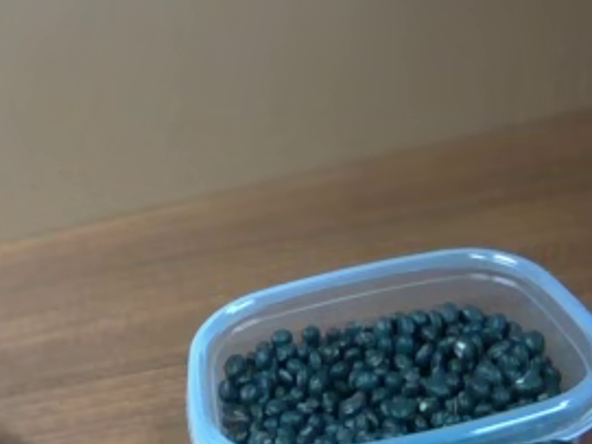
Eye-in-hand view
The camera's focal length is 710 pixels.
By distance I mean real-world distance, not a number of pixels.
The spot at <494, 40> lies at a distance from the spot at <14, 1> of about 391 millimeters.
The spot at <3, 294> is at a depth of 538 millimeters.
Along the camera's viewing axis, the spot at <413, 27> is 593 millimeters out.
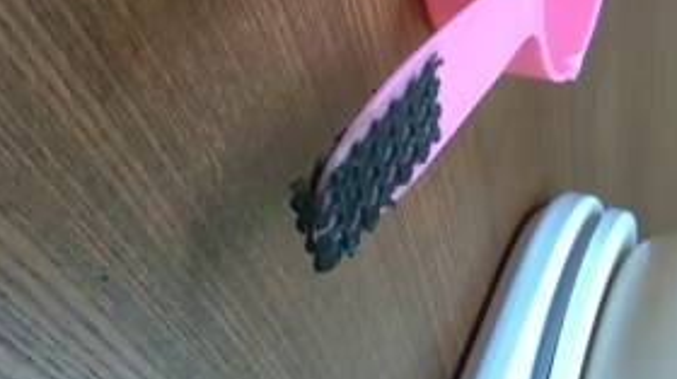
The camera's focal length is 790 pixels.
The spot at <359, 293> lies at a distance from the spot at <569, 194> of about 169 millimeters.
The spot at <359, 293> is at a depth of 201 millimeters.
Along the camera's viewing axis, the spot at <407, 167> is 134 millimeters out.
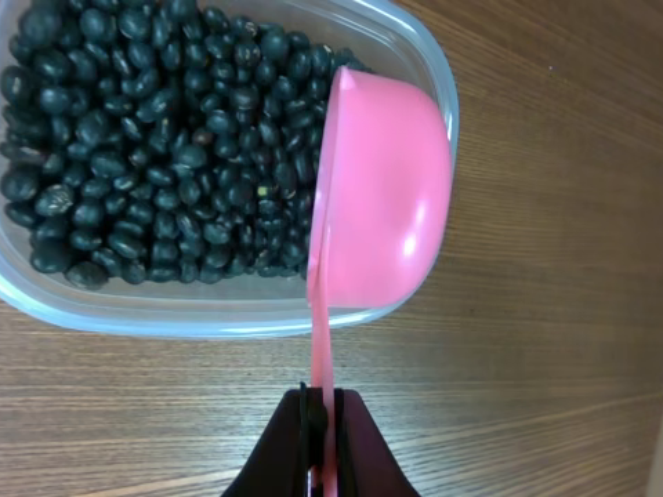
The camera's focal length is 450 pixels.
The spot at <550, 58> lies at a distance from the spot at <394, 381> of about 238 millimeters.
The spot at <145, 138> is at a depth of 149 millimeters.
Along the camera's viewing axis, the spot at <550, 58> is 301 millimeters out.
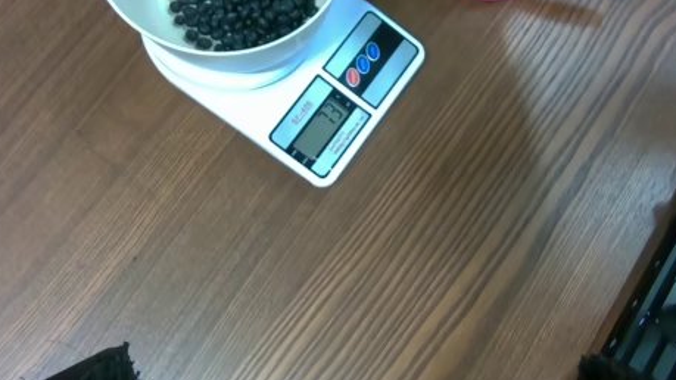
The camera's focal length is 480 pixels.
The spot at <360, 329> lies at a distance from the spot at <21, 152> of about 301 millimeters.
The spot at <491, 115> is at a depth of 413 millimeters.
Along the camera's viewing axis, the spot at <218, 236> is 383 millimeters out.
